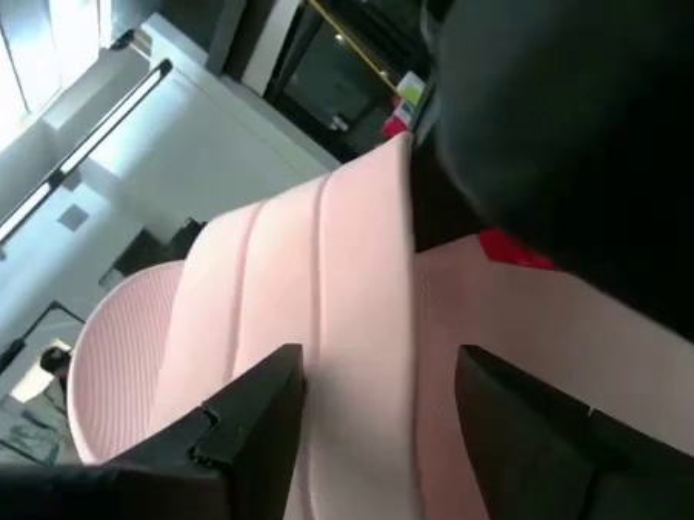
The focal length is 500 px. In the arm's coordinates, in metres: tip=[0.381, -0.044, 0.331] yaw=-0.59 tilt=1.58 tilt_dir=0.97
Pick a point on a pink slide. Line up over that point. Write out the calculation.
Pink slide: pixel (303, 271)
Going straight down, the gripper lands at: (382, 368)
Offset right in the image: about 0.001 m
Offset up in the image: about 0.016 m
Image right, in the arm's axes = (cos(yaw), sin(yaw)) = (cos(-0.59), sin(-0.59)) = (0.831, -0.556)
Image up, in the arm's axes = (-sin(yaw), cos(yaw)) = (0.556, 0.831)
Move = offset right * image right + offset up * image up = 0.001 * (0.831, -0.556) + 0.016 * (0.556, 0.831) = (0.010, 0.013) m
Goal = tip + move = (0.381, -0.044) + (0.010, 0.013) = (0.391, -0.031) m
Distance to move = sqrt(0.010^2 + 0.013^2) = 0.016 m
Lined up before the move (within 0.02 m)? 0.016 < 0.02, so yes
